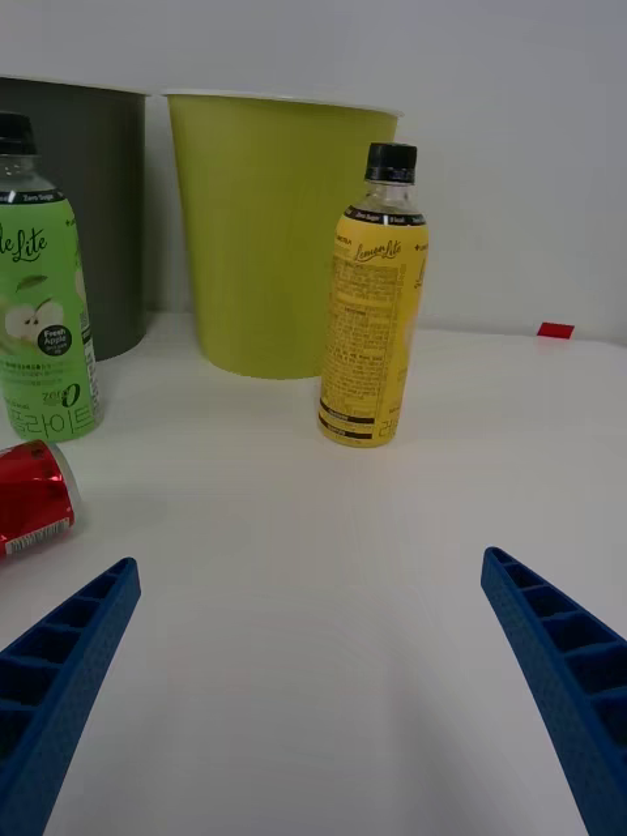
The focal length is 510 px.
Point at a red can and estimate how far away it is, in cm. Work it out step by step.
Pixel: (30, 498)
Endpoints: (39, 440), (39, 540)
Apparent size = 540 - 440 = 100 px
Physical size ≈ 5.2 cm
Distance = focal length * physical size / apparent size = 510 * 5.2 / 100 = 26.5 cm
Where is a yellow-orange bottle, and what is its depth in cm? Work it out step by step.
Pixel: (371, 299)
Endpoints: (361, 446), (391, 143)
Apparent size = sqrt((391 - 361)^2 + (446 - 143)^2) = 304 px
Physical size ≈ 20.3 cm
Distance = focal length * physical size / apparent size = 510 * 20.3 / 304 = 34.1 cm
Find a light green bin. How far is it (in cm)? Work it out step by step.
Pixel: (268, 227)
Endpoints: (260, 377), (283, 101)
Apparent size = sqrt((283 - 260)^2 + (377 - 101)^2) = 277 px
Physical size ≈ 22.4 cm
Distance = focal length * physical size / apparent size = 510 * 22.4 / 277 = 41.2 cm
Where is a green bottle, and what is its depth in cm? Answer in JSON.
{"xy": [41, 327], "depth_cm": 32.5}
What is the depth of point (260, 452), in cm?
37.6
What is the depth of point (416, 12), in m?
0.482
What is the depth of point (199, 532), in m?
0.301
